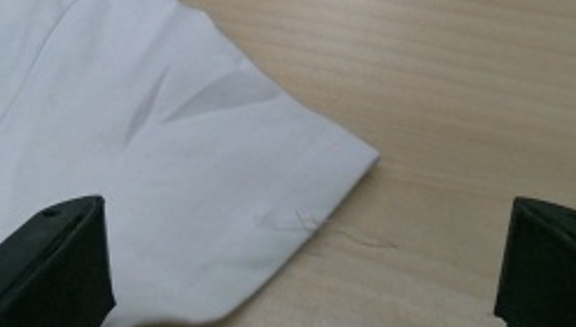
Work out how far pixel <192, 302> is from the camera's viewpoint. (Unit: inches) Number only. -> 5.3
Now determine: pixel <399, 190> or pixel <262, 68>, which is farther from the camera? -> pixel <262, 68>
Quick one: depth of pixel <211, 31>? (Unit: inches) Number only. -> 7.5
what depth is pixel <17, 8> at
(Unit: inches) Number only. -> 7.5
is the camera less than 4 inches away from pixel <253, 22> -> No.
How far is pixel <129, 134> from me, looking through this camera? (Unit: inches) Number only. -> 6.5
